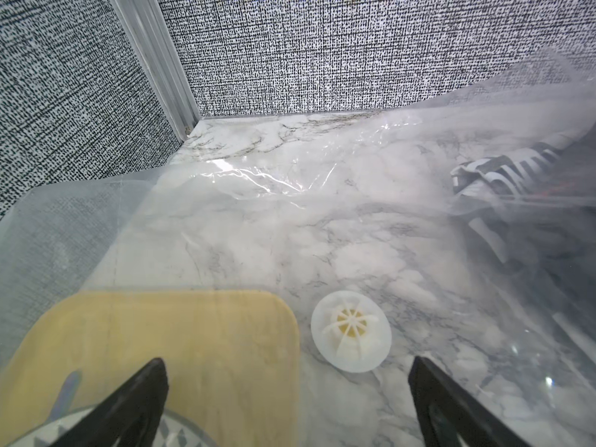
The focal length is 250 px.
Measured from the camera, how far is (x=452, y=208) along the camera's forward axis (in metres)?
0.24

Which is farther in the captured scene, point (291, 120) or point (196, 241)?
point (291, 120)

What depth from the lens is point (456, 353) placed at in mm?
164

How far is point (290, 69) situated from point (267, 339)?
0.37 metres

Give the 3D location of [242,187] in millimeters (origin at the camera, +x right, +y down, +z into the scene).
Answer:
(-64, -38, 282)

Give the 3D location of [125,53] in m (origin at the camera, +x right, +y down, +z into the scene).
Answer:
(-0.250, -0.229, 0.350)

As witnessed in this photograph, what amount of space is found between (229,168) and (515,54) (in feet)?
1.28

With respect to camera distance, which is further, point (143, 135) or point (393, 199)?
point (143, 135)

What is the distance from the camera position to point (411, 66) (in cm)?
36.4

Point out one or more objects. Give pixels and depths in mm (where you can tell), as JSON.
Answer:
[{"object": "yellow board", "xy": [152, 348], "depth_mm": 177}, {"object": "patterned plate", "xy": [175, 433]}]

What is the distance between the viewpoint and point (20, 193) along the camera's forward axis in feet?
0.79

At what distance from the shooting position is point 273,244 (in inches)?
8.97

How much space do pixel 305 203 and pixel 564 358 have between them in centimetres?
20.6

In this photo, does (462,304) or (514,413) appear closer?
(514,413)

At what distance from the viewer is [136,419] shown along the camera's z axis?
67mm

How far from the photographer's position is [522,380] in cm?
15.3

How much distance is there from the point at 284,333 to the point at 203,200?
169mm

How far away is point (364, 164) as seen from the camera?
0.29 m
